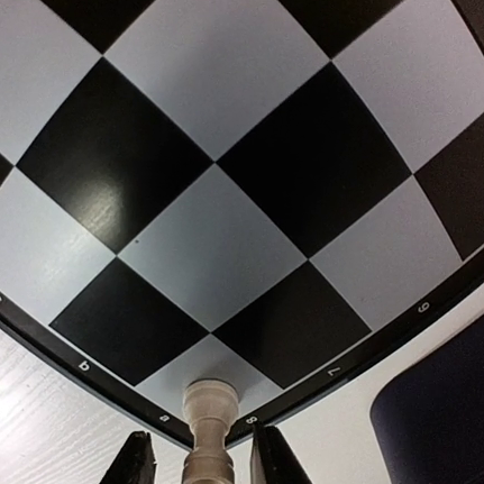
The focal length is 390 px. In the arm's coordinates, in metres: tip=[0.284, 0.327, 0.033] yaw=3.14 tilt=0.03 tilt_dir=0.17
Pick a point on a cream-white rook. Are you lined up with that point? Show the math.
Cream-white rook: at (209, 454)
Going straight down, the gripper lands at: (202, 447)
Gap right in the image ≈ 0.002 m
Gap up in the image ≈ 0.005 m
Image right, in the arm's axes = (cos(yaw), sin(yaw)) = (cos(3.14), sin(3.14)) = (-1.000, 0.002)
Image up, in the arm's axes = (-sin(yaw), cos(yaw)) = (-0.002, -1.000)
Move = gap right * image right + gap up * image up = 0.002 * (-1.000, 0.002) + 0.005 * (-0.002, -1.000) = (-0.002, -0.005) m
Goal = tip + move = (0.284, 0.327) + (-0.002, -0.005) = (0.282, 0.322) m
Distance to move = sqrt((-0.002)^2 + (-0.005)^2) = 0.005 m
Lined up (within 0.02 m)? 0.005 < 0.02, so yes
